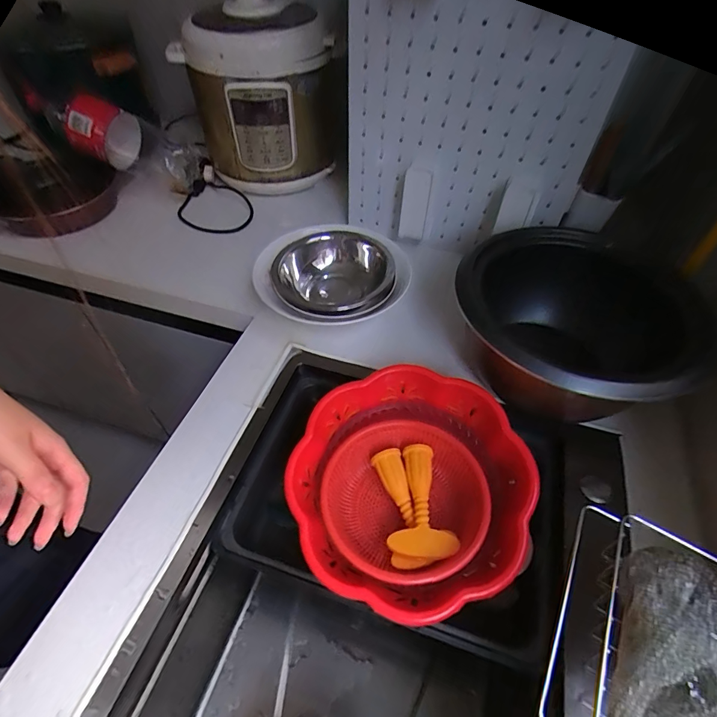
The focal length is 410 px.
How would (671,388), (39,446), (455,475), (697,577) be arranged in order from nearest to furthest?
(697,577) → (39,446) → (671,388) → (455,475)

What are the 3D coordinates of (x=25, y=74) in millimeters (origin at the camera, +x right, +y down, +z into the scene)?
(-596, -508, 738)

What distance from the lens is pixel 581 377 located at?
1.254ft

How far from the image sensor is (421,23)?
48.3 cm

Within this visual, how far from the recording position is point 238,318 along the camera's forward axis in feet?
2.123

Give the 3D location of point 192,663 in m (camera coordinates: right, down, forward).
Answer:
(-0.193, 0.356, 0.481)

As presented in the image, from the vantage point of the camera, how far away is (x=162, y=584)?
389mm

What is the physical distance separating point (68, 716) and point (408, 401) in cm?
42.2

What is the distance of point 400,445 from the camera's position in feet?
1.602

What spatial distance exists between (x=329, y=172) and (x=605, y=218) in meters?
0.513

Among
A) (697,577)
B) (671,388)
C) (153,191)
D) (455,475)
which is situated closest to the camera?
(697,577)

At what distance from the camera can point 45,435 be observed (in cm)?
33.4

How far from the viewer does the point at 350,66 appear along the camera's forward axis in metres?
0.565

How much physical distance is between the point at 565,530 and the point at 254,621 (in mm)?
427

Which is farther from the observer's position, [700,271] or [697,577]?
[700,271]

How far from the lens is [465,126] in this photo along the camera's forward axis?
1.896 ft

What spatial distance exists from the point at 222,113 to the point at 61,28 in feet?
1.214

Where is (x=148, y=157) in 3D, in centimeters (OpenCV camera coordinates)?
(-38.9, -37.1, 76.4)

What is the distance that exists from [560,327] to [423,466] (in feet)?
1.053

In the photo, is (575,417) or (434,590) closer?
(434,590)

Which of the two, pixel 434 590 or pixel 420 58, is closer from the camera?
pixel 434 590

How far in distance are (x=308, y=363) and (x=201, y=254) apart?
406 mm

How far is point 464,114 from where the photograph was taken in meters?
0.574
